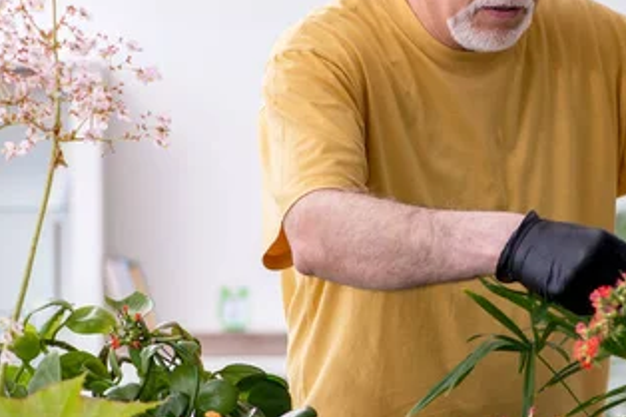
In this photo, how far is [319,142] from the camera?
1663 mm

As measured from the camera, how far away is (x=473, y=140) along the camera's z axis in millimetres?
1902

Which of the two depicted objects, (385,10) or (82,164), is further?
(82,164)

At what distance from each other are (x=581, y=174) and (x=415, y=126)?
24cm

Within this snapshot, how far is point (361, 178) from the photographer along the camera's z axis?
1664 mm

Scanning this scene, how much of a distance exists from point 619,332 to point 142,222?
4197 millimetres

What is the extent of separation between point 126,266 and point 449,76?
9.81 ft

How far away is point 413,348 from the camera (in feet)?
5.98

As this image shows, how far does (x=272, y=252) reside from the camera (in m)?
1.72

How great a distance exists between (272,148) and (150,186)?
129 inches

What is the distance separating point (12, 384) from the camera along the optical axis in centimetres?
102

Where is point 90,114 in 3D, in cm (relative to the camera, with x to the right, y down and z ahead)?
(-13, -6, 90)

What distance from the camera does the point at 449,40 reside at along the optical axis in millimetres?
1920

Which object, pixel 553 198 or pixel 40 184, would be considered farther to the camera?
pixel 40 184

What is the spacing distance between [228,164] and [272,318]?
1.72ft

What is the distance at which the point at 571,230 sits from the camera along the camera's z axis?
1260mm

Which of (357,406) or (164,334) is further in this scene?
(357,406)

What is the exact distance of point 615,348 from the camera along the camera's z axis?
90 centimetres

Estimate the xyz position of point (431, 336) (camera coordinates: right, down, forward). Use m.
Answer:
(0.14, 0.15, 1.83)

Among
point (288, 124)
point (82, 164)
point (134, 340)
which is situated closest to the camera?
point (134, 340)

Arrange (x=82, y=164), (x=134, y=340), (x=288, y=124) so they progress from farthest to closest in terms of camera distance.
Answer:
(x=82, y=164)
(x=288, y=124)
(x=134, y=340)

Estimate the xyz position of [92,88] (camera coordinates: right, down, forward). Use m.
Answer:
(-0.13, -0.07, 0.91)

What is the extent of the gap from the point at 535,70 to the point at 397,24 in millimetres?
191
